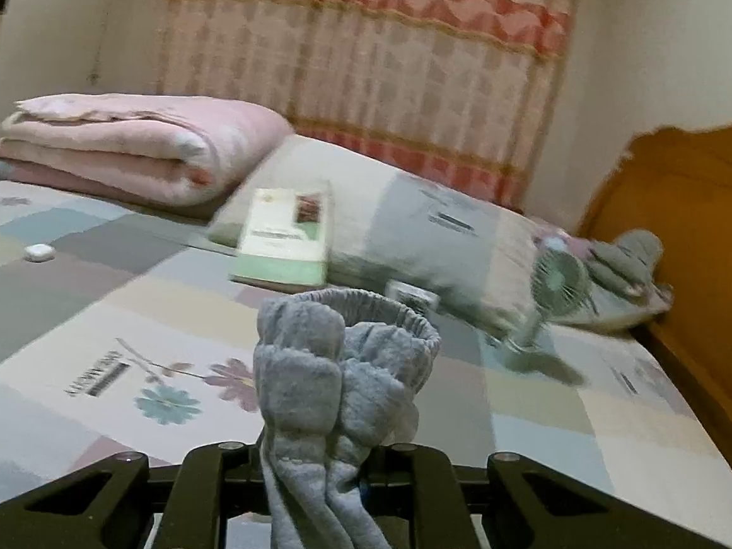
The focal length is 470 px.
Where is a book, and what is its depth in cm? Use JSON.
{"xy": [282, 252], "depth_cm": 85.5}
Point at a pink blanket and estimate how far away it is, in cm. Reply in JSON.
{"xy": [174, 152], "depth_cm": 101.0}
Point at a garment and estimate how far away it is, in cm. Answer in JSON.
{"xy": [356, 346], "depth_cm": 11.7}
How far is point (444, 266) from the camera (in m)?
0.849
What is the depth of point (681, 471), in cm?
51.9
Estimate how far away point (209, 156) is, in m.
1.000
